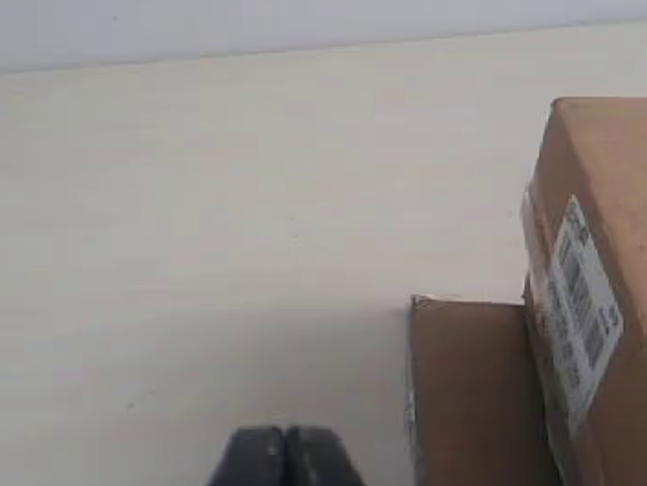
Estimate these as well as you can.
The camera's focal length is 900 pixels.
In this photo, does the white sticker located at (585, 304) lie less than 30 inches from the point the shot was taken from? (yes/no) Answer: yes
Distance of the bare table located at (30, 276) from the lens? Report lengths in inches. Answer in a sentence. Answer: The bare table located at (30, 276) lies at roughly 17.3 inches from the camera.
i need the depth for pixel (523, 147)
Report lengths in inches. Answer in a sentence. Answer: In this image, the depth of pixel (523, 147) is roughly 21.6 inches.
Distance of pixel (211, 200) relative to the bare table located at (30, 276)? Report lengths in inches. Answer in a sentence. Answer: The straight-line distance between the bare table located at (30, 276) and pixel (211, 200) is 4.3 inches.
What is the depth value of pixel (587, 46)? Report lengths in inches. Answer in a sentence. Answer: The range from the camera to pixel (587, 46) is 26.4 inches.
